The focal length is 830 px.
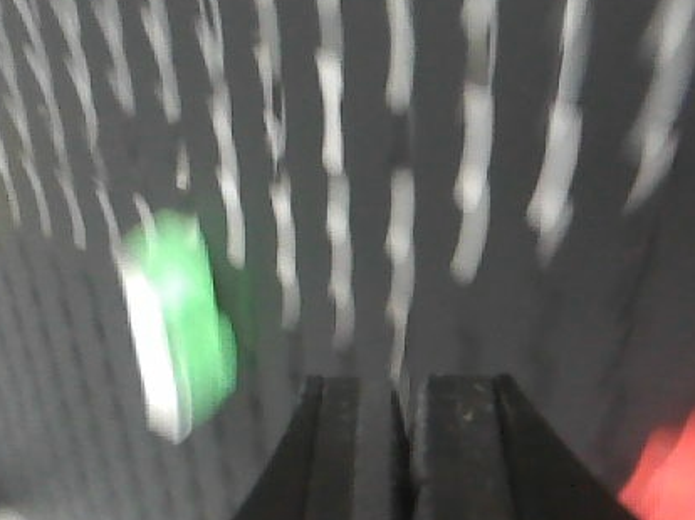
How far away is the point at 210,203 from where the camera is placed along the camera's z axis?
0.215 metres

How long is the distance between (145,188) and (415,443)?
155 millimetres

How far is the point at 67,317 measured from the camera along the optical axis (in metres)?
0.285

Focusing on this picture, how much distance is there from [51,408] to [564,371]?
218mm

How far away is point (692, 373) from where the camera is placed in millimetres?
159

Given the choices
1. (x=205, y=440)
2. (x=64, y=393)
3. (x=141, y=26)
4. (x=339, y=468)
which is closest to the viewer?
(x=339, y=468)

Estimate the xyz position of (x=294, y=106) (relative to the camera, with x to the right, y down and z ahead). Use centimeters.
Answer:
(-1.2, -3.4, 18.4)

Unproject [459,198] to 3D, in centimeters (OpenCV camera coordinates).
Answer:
(2.3, -1.3, 17.1)

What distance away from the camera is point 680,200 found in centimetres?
14.3

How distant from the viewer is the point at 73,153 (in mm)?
243

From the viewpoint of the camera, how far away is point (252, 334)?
0.229 meters

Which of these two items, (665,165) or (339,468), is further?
(665,165)

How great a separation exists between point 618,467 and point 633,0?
9.8cm

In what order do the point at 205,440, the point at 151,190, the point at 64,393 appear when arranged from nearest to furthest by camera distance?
the point at 151,190 < the point at 205,440 < the point at 64,393

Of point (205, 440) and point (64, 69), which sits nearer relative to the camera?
point (64, 69)

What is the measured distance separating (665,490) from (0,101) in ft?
0.702

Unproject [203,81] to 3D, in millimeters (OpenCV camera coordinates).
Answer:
(-34, -42, 197)

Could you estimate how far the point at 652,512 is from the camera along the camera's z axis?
0.540 ft

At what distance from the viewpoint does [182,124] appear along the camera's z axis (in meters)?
0.208

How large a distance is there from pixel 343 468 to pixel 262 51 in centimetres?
11.8

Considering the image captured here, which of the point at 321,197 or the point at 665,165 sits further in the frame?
the point at 321,197

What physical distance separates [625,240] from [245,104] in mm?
91

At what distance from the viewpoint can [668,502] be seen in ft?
0.528
